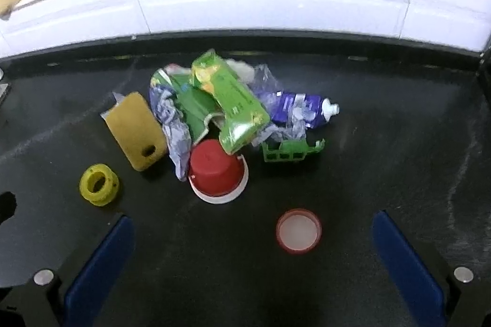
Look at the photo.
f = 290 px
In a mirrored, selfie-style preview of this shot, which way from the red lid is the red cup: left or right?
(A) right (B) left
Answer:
A
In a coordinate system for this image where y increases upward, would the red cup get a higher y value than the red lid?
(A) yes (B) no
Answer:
A
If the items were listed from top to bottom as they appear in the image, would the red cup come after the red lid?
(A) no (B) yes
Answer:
A
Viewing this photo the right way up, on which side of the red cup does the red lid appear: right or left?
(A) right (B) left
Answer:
A
